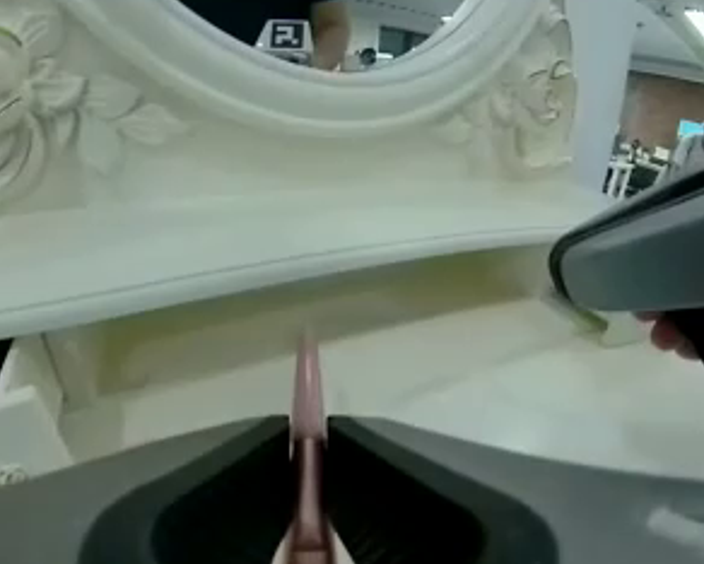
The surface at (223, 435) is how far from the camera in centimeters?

about 9 centimeters

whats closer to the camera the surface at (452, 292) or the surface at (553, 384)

the surface at (553, 384)

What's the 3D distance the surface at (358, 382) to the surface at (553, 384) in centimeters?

about 15 centimeters

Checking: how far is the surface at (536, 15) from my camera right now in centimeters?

about 30 centimeters

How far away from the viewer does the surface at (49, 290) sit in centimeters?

about 13 centimeters

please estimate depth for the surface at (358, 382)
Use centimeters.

about 24 centimeters

